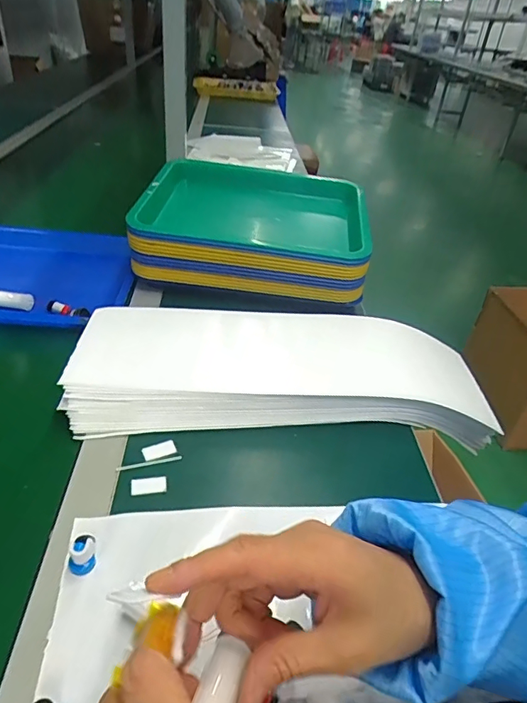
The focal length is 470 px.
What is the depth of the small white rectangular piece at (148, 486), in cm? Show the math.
Opposite edges: (130, 488), (167, 484)
Real span ~ 3.3 cm
Span in the image = sqrt((167 - 130)**2 + (488 - 484)**2) = 37 px
Depth = focal length * real span / span in the image = 470 * 3.3 / 37 = 41.9 cm
